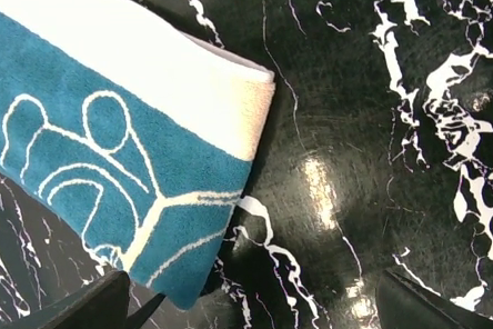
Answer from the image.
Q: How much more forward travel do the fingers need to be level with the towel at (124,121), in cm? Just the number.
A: 16.7
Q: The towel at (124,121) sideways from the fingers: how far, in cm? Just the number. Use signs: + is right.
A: -8.8
